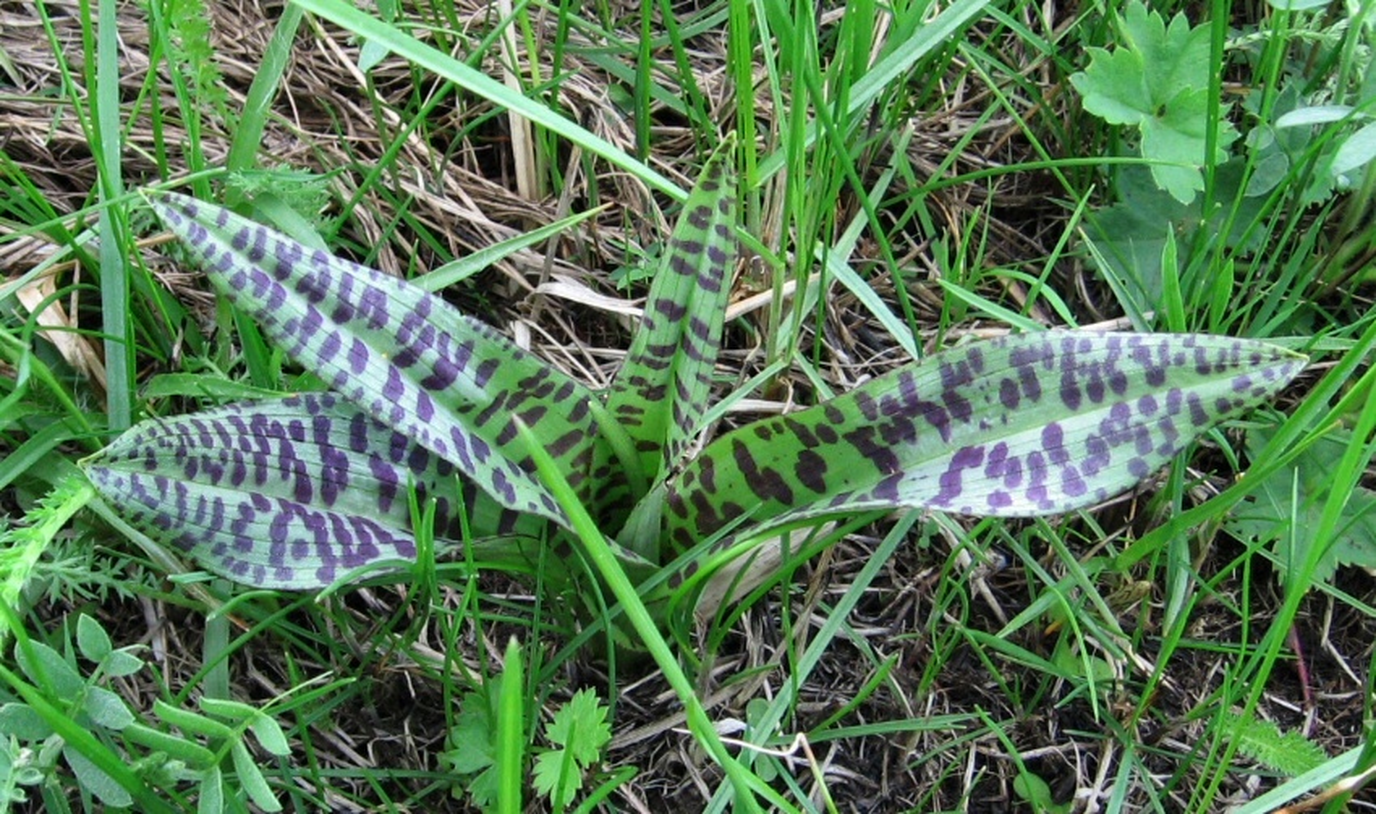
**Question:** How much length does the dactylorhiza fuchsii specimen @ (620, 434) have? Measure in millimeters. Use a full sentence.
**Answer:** At full length, the dactylorhiza fuchsii specimen @ (620, 434) measures close to 220 millimetres.

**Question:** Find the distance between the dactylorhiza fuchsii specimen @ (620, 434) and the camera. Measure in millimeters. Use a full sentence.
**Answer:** The dactylorhiza fuchsii specimen @ (620, 434) lies at roughly 355 millimetres from the camera.

